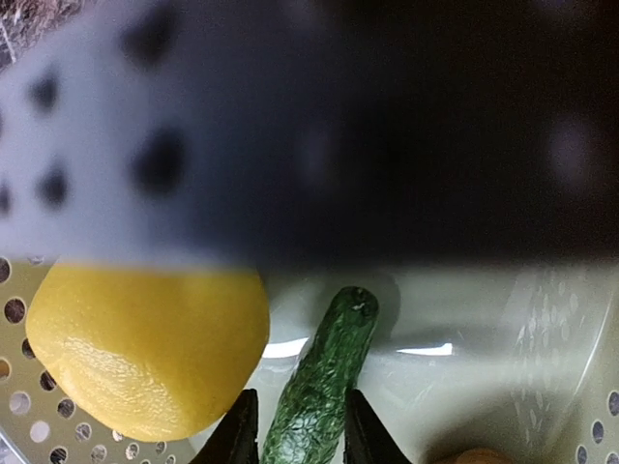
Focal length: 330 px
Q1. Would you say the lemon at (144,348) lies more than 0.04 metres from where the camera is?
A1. yes

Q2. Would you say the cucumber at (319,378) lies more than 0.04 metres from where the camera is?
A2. yes

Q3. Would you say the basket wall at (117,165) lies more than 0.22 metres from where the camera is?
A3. no

